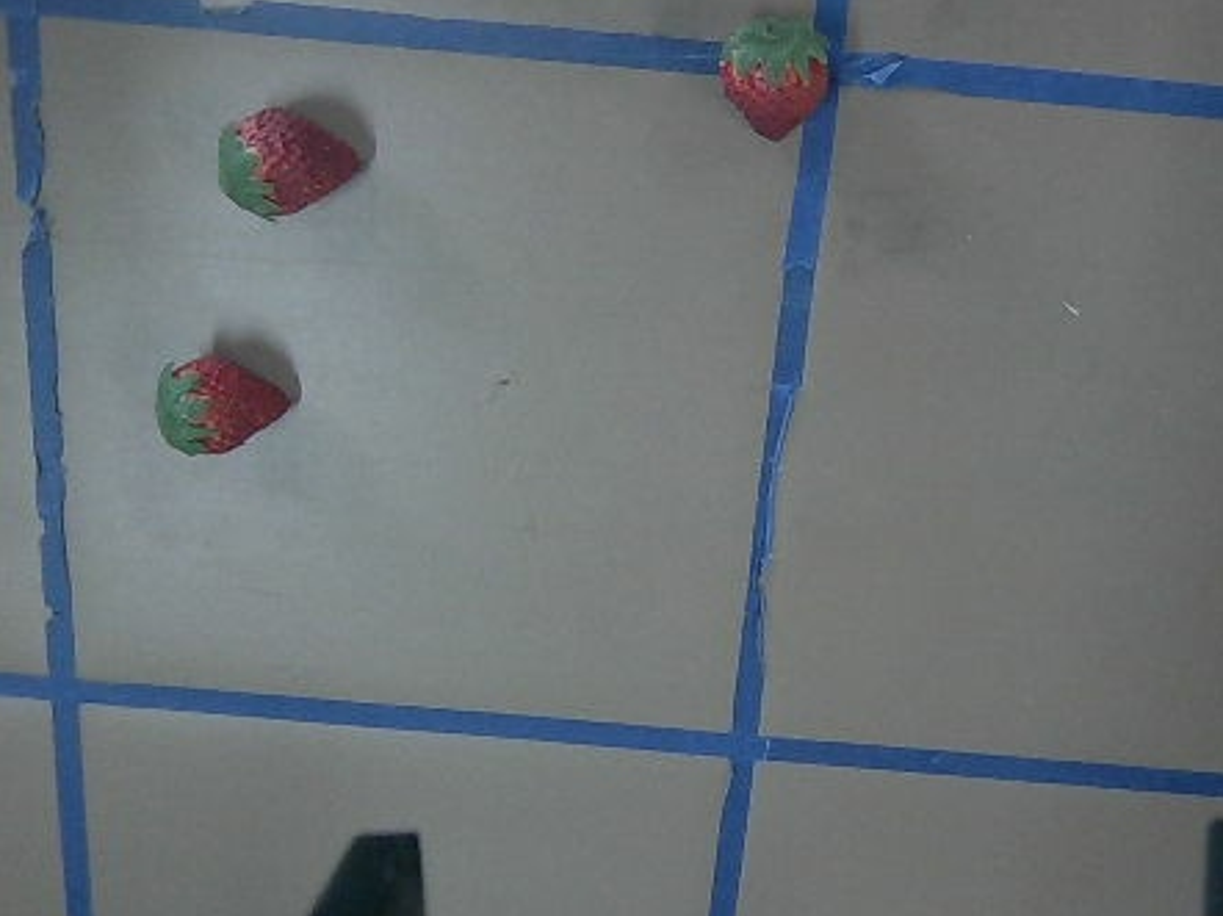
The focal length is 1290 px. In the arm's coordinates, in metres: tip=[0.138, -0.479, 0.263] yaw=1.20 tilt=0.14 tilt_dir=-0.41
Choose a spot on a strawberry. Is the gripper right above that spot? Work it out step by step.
Strawberry: pixel (776, 59)
Spot straight below the gripper: (758, 377)
Offset right in the image ≈ 0.005 m
Offset up in the image ≈ 0.100 m
Image right, in the arm's axes = (cos(yaw), sin(yaw)) = (cos(1.20), sin(1.20)) = (0.362, 0.932)
Image up, in the arm's axes = (-sin(yaw), cos(yaw)) = (-0.932, 0.362)
Move = offset right * image right + offset up * image up = 0.005 * (0.362, 0.932) + 0.100 * (-0.932, 0.362) = (-0.091, 0.041) m
New position = tip + move = (0.138, -0.479) + (-0.091, 0.041) = (0.047, -0.438) m
Distance to move = sqrt((-0.091)^2 + 0.041^2) = 0.100 m
Lined up (within 0.02 m)? 0.100 >= 0.02, so no
